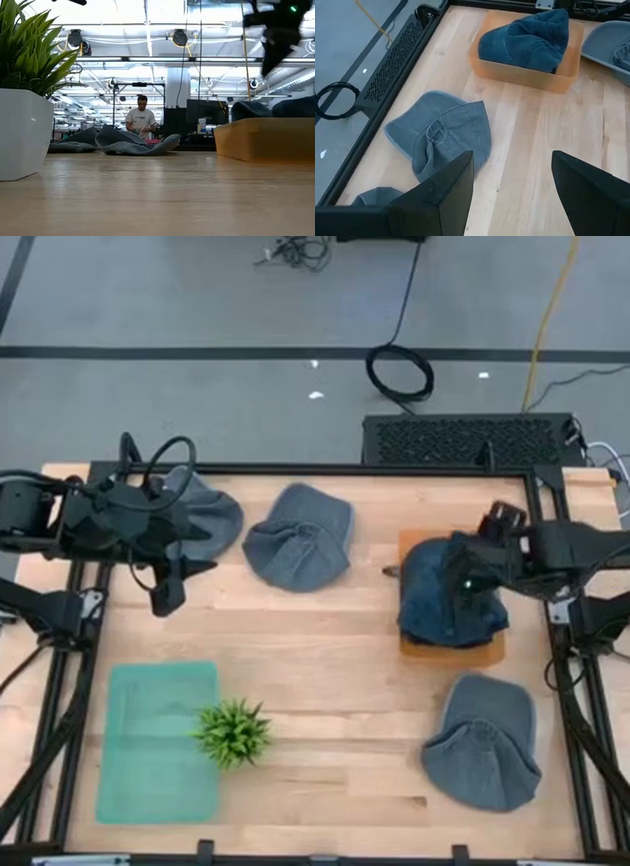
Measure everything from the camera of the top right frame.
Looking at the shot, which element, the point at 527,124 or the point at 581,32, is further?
the point at 581,32

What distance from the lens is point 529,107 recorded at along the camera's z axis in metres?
0.485

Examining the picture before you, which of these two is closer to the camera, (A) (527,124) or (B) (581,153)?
(B) (581,153)

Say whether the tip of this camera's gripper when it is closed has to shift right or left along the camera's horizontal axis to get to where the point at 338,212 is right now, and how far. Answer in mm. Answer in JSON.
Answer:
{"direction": "left", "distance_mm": 42}

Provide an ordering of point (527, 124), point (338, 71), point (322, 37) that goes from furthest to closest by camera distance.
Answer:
point (322, 37), point (338, 71), point (527, 124)

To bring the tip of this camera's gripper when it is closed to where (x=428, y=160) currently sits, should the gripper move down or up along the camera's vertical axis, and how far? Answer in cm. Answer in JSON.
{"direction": "down", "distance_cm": 6.1}

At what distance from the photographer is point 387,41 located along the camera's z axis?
77.31 inches

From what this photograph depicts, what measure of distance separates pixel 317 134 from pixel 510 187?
1.620 m

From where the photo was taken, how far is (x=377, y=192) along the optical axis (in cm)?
39.4

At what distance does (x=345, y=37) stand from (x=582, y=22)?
7.036ft

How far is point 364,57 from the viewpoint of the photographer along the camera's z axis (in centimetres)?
190.0

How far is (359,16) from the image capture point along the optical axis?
7.211ft

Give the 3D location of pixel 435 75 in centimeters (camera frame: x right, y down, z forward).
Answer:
(-9.6, -11.0, 56.6)

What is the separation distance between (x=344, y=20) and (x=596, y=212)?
267.6cm

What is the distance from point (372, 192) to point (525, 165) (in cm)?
28.6

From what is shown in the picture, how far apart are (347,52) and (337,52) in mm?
92

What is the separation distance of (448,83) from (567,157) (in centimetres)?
48.2

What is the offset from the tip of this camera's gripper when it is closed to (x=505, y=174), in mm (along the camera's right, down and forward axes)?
(47, 93, 309)

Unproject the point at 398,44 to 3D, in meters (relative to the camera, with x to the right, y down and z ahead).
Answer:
(-0.338, -0.341, 1.011)

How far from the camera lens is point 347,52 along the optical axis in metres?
1.956

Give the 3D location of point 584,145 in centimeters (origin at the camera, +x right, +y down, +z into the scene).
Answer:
(23.4, 5.7, 42.4)

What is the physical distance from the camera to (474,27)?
0.643 metres

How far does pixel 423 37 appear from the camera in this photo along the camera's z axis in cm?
62.4

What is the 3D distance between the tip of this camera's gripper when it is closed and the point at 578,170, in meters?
0.038

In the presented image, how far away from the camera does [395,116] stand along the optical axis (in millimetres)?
516

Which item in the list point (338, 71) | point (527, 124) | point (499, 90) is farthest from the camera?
point (338, 71)

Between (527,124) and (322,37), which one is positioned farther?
(322,37)
